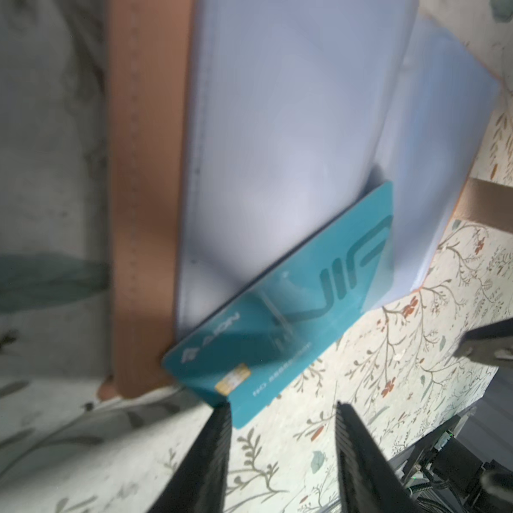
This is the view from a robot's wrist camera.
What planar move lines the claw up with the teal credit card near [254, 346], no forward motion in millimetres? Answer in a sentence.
Before approaching the teal credit card, the arm must first move 8mm to the left and 26mm up.

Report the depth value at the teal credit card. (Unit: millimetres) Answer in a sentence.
In this image, the depth of the teal credit card is roughly 87mm.

